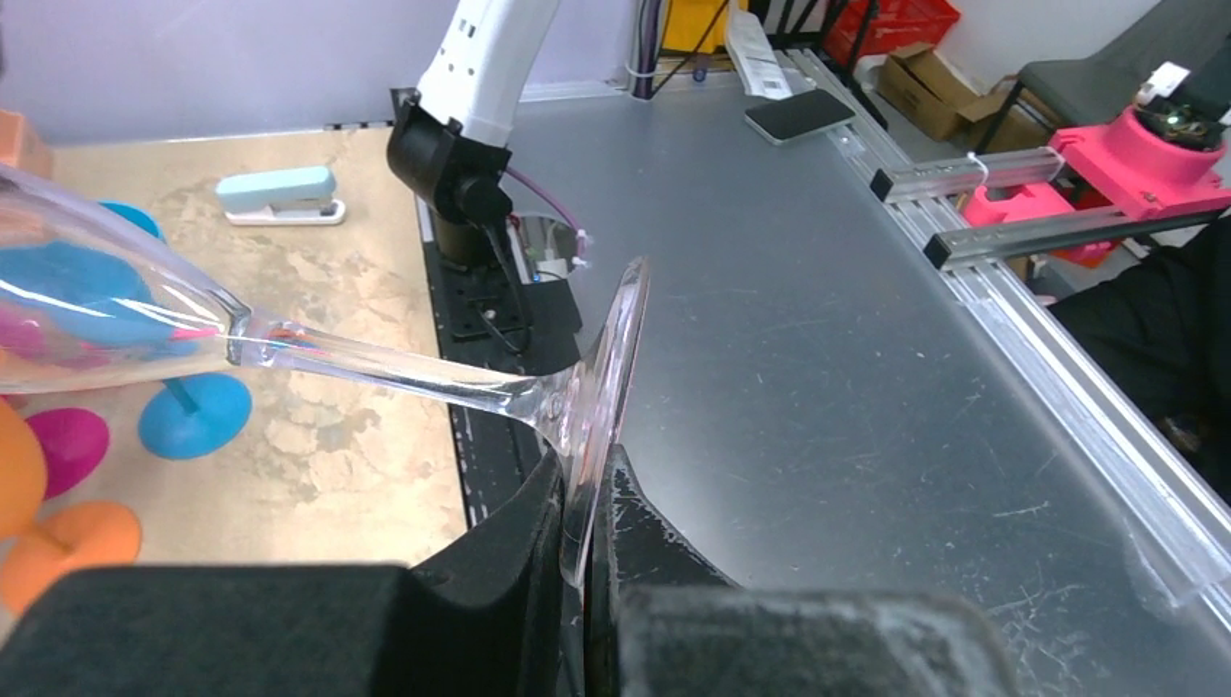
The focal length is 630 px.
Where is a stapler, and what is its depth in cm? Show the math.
Position in the image: (283, 196)
Endpoints: (218, 197), (333, 195)
Apparent size = sqrt((333 - 218)**2 + (197 - 195)**2) = 115 px
Actual size ~ 10.0 cm
Depth = focal length * actual size / apparent size = 630 * 10.0 / 115 = 54.8 cm
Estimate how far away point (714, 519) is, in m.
0.454
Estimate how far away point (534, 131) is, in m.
0.722
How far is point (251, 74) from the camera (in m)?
0.673
